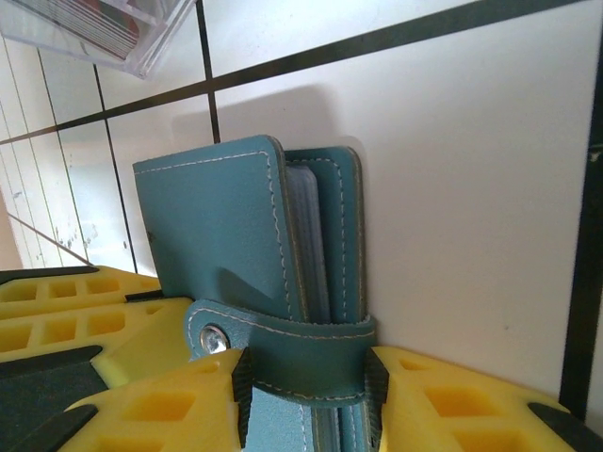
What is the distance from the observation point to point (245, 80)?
0.104m

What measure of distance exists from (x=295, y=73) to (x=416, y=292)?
0.059 metres

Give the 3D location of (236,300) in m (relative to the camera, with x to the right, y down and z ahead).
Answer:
(-0.018, 0.019, 0.102)

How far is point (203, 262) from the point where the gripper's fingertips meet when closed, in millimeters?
43

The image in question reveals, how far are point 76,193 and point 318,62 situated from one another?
0.776 ft

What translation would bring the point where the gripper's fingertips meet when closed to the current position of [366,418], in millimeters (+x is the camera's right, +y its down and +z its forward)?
(14, 14, 1)

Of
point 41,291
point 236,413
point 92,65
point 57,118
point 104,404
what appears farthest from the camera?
point 57,118

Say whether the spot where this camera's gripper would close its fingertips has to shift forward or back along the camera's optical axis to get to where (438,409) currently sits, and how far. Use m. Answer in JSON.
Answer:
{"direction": "back", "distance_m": 0.023}

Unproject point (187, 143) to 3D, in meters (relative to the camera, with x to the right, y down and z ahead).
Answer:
(-0.042, -0.031, 0.135)

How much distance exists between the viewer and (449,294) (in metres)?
0.075

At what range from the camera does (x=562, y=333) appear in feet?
0.204

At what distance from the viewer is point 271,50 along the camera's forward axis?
0.309 ft

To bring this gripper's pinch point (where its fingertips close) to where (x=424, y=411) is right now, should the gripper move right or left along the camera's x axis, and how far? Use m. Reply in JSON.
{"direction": "right", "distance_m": 0.018}

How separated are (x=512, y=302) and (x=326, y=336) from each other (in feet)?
0.127

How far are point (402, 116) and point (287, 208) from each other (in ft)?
0.100

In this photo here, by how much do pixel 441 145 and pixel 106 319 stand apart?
10.7 centimetres

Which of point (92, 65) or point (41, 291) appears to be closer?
point (41, 291)

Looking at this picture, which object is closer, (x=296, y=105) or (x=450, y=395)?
(x=450, y=395)

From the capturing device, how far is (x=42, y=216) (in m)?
0.368

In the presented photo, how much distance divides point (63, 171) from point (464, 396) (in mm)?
297

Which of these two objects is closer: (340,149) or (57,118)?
(340,149)

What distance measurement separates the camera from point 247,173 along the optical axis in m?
0.087

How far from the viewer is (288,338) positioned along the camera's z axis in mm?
86

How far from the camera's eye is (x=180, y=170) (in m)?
0.107

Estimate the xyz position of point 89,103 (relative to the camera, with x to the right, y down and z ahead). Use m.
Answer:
(-0.114, -0.068, 0.198)

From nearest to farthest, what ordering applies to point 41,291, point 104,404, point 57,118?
1. point 104,404
2. point 41,291
3. point 57,118

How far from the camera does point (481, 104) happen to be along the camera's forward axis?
2.47 inches
